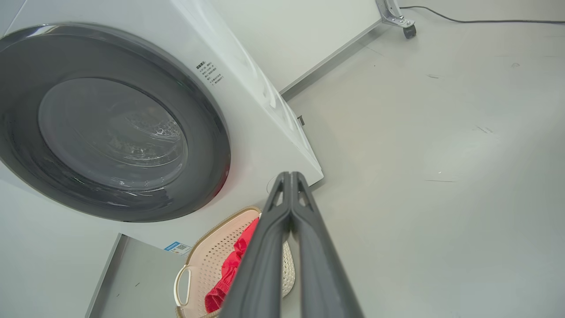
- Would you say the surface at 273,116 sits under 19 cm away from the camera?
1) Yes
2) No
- 2
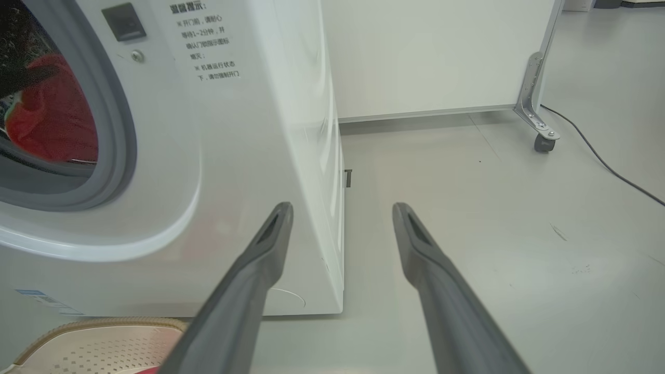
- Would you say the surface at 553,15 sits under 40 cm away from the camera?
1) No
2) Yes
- 1
